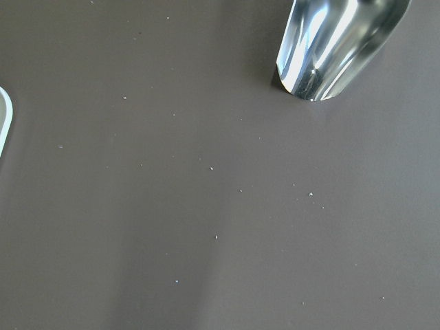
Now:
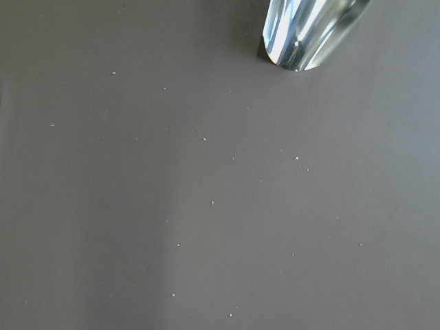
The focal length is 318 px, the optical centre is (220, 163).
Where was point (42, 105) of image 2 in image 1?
[53, 127]
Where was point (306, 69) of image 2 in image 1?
[322, 99]
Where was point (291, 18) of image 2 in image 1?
[307, 46]
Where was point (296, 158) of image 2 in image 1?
[310, 194]
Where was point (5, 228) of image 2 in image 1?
[5, 249]
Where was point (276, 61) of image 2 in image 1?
[290, 90]
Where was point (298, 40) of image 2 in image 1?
[315, 69]
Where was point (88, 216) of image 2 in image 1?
[86, 243]
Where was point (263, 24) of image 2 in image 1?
[278, 52]
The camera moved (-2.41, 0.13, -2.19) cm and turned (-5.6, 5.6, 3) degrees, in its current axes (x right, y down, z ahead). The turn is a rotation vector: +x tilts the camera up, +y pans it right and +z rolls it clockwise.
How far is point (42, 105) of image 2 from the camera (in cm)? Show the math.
In image 1: (53, 127)
Lens distortion: small
With the camera's turn undone = (53, 127) rotated by (5.6, -5.6, -3) degrees = (5, 102)
Shift in x = 5 - 42 = -37 px
Pixels from centre = 5 - 220 = -215 px
Depth = (focal length * move right - pixels from centre * move ahead) / shift = (318 * (-2.41) - (-215) * (-2.19)) / (-37) = (-766.38 - 470.85) / (-37) = -1237.23 / (-37) = 33.4 cm
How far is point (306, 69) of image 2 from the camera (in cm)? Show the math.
In image 1: (322, 99)
Lens distortion: small
With the camera's turn undone = (322, 99) rotated by (5.6, -5.6, -3) degrees = (287, 64)
Shift in x = 287 - 306 = -19 px
Pixels from centre = 287 - 220 = 67 px
Depth = (focal length * move right - pixels from centre * move ahead) / shift = (318 * (-2.41) - 67 * (-2.19)) / (-19) = (-766.38 - (-146.73)) / (-19) = -619.65 / (-19) = 32.6 cm
